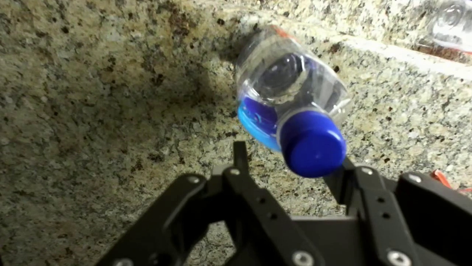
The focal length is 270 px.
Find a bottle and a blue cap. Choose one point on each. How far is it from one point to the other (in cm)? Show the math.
Bottle: pixel (294, 100), depth ≈ 15.7 cm
Blue cap: pixel (312, 139), depth ≈ 12.3 cm
Gap in the image plane ≈ 2.2 cm
Depth gap = 15.7 - 12.3 = 3.4 cm
Straight-line distance = √(gap in the image plane² + depth gap²) = √(2.2² + 3.4²) = 4.0 cm
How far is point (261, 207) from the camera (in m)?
0.094
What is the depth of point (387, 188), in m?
0.123
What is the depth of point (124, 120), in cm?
31.9
